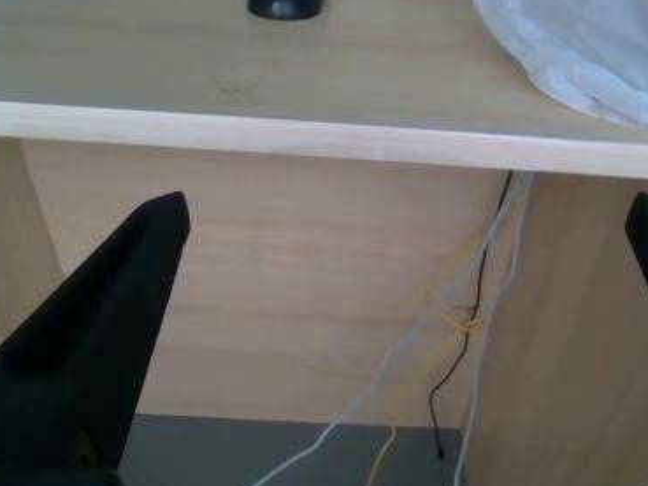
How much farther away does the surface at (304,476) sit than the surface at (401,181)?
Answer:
roughly 27.8 cm
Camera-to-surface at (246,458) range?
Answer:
roughly 111.1 cm
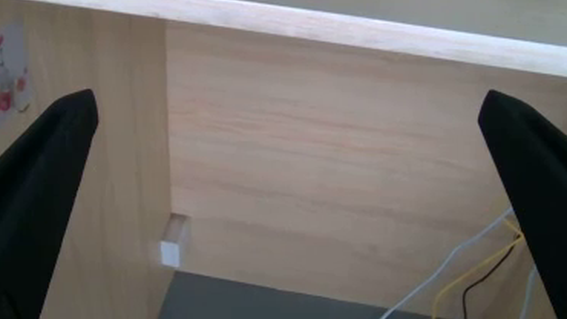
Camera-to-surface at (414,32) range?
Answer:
roughly 28.2 cm
